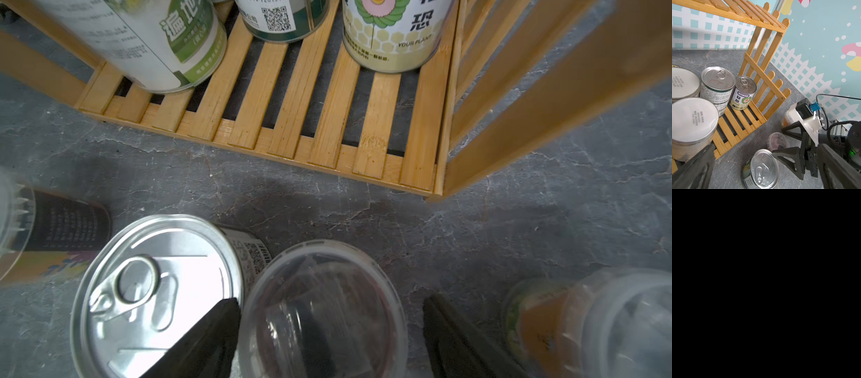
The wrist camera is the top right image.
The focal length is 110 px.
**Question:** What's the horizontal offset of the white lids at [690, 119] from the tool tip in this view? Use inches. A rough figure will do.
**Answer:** 5in left

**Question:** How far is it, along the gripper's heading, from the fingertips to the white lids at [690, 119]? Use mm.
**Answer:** 80mm

